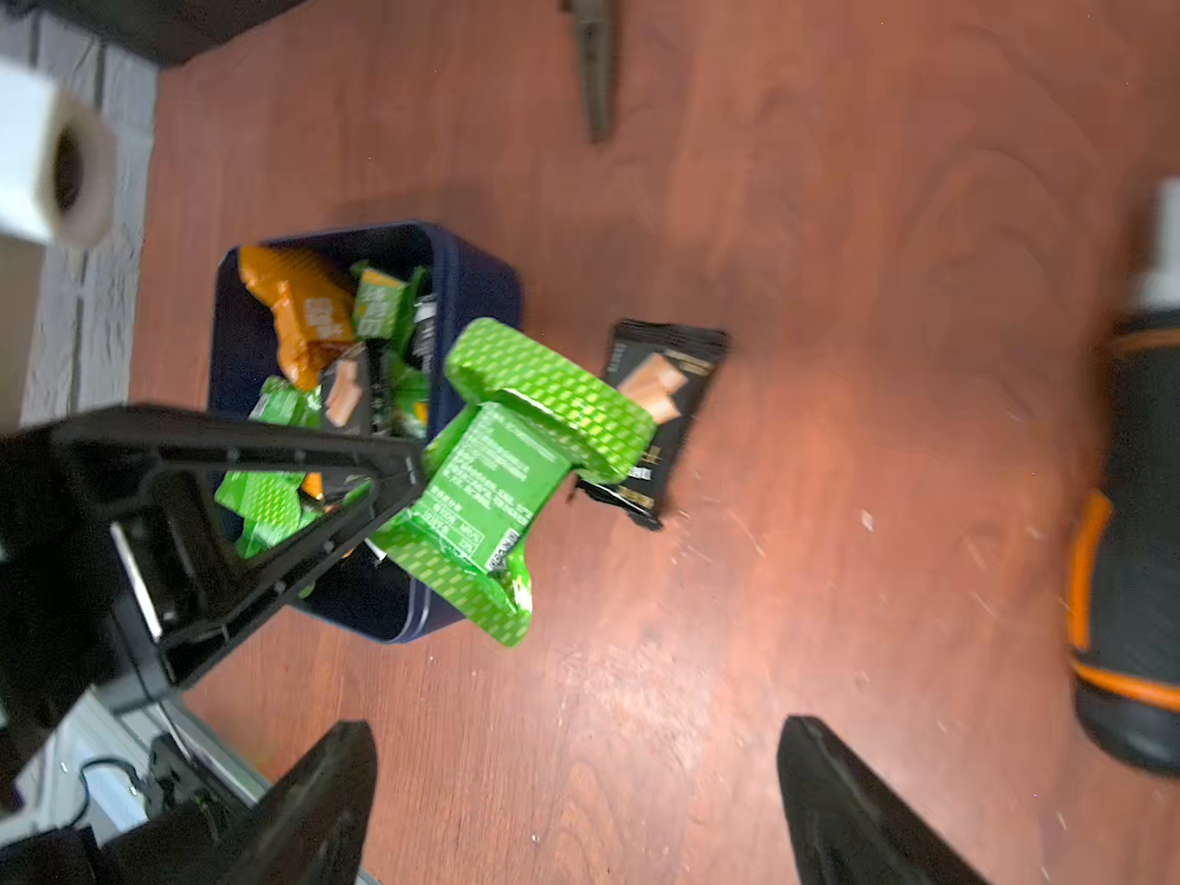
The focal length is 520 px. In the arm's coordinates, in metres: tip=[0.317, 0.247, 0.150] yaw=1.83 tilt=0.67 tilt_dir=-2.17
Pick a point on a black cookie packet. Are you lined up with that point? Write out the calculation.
Black cookie packet: at (665, 378)
Spot straight below the gripper: (743, 599)
Gap right in the picture ≈ -0.031 m
Gap up in the picture ≈ 0.087 m
Picture right, in the arm's axes = (cos(yaw), sin(yaw)) = (cos(1.83), sin(1.83)) = (-0.256, 0.967)
Picture up, in the arm's axes = (-sin(yaw), cos(yaw)) = (-0.967, -0.256)
Move = gap right × picture right + gap up × picture up = -0.031 × (-0.256, 0.967) + 0.087 × (-0.967, -0.256) = (-0.076, -0.052) m
Goal = tip + move = (0.317, 0.247) + (-0.076, -0.052) = (0.241, 0.195) m
Distance to move = √((-0.076)² + (-0.052)²) = 0.092 m
Lined up (within 0.02 m)? 0.092 ≥ 0.02, so no
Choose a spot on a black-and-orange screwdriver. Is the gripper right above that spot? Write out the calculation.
Black-and-orange screwdriver: at (1164, 523)
Spot straight below the gripper: (743, 599)
Gap right in the picture ≈ 0.116 m
Gap up in the picture ≈ 0.036 m
Picture right, in the arm's axes = (cos(yaw), sin(yaw)) = (cos(1.83), sin(1.83)) = (-0.256, 0.967)
Picture up, in the arm's axes = (-sin(yaw), cos(yaw)) = (-0.967, -0.256)
Move = gap right × picture right + gap up × picture up = 0.116 × (-0.256, 0.967) + 0.036 × (-0.967, -0.256) = (-0.065, 0.103) m
Goal = tip + move = (0.317, 0.247) + (-0.065, 0.103) = (0.252, 0.350) m
Distance to move = √((-0.065)² + 0.103²) = 0.122 m
Lined up (within 0.02 m)? 0.122 ≥ 0.02, so no
